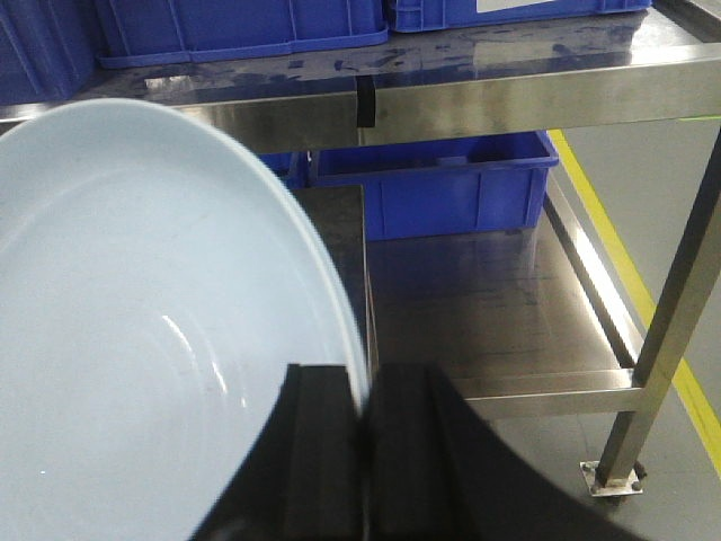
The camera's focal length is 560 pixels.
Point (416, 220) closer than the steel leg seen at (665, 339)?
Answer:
No.
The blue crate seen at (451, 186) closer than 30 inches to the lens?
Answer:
No.
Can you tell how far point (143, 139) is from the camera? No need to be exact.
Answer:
16 centimeters.
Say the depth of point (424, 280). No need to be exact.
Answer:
109 centimeters.
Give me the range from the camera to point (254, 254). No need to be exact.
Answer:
16 centimeters.
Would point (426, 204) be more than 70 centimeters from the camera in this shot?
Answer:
Yes.
